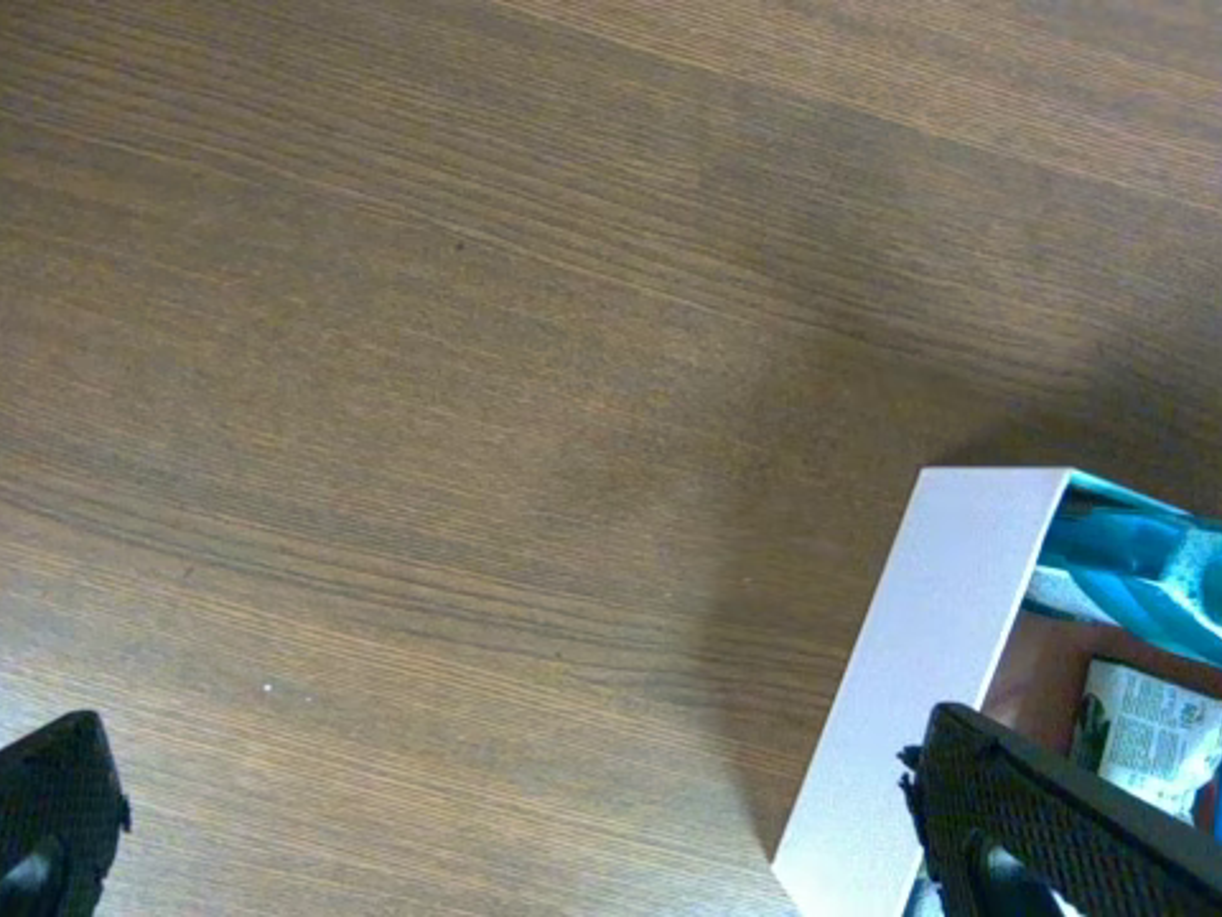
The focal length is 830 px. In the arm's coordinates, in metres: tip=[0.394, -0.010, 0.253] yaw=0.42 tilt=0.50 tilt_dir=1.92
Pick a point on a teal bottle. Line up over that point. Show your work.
Teal bottle: at (1169, 574)
Spot straight below the gripper: (495, 564)
Offset right in the picture ~ 0.188 m
Offset up in the picture ~ 0.010 m
Picture right, in the arm's axes = (cos(yaw), sin(yaw)) = (cos(0.42), sin(0.42)) = (0.913, 0.408)
Picture up, in the arm's axes = (-sin(yaw), cos(yaw)) = (-0.408, 0.913)
Move = offset right * picture right + offset up * picture up = 0.188 * (0.913, 0.408) + 0.010 * (-0.408, 0.913) = (0.168, 0.086) m
New position = tip + move = (0.394, -0.010) + (0.168, 0.086) = (0.562, 0.076) m
Length of the move = sqrt(0.168**2 + 0.086**2) = 0.189 m
Lined up before the move (within 0.02 m)? 0.189 >= 0.02, so no
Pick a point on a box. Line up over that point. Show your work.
Box: at (948, 645)
Spot straight below the gripper: (495, 564)
Offset right in the picture ~ 0.163 m
Offset up in the picture ~ -0.022 m
Picture right, in the arm's axes = (cos(yaw), sin(yaw)) = (cos(0.42), sin(0.42)) = (0.913, 0.408)
Picture up, in the arm's axes = (-sin(yaw), cos(yaw)) = (-0.408, 0.913)
Move = offset right * picture right + offset up * picture up = 0.163 * (0.913, 0.408) + (-0.022) * (-0.408, 0.913) = (0.158, 0.046) m
New position = tip + move = (0.394, -0.010) + (0.158, 0.046) = (0.552, 0.036) m
Length of the move = sqrt(0.158**2 + 0.046**2) = 0.165 m
Lined up before the move (within 0.02 m)? 0.165 >= 0.02, so no
